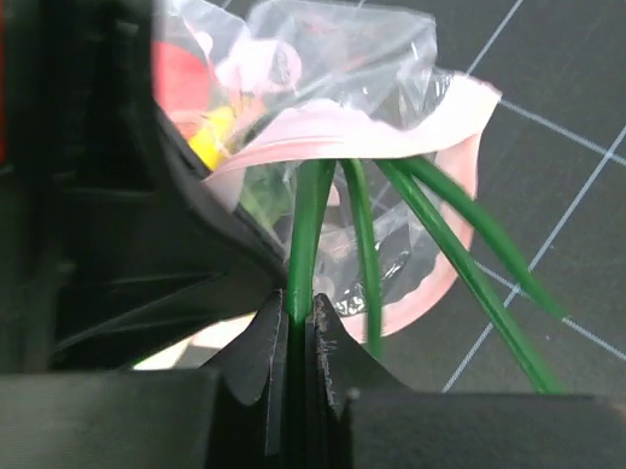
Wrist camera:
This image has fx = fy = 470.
Prompt: Work out whether the spot at pixel (545, 248) or the spot at pixel (95, 279) is the more distant one.
Response: the spot at pixel (545, 248)

Prompt: Need depth of the spot at pixel (555, 330) from the camera.
Response: about 29.0 centimeters

Prompt: At what distance from the camera does the spot at pixel (521, 199) appear?
Response: about 31.3 centimeters

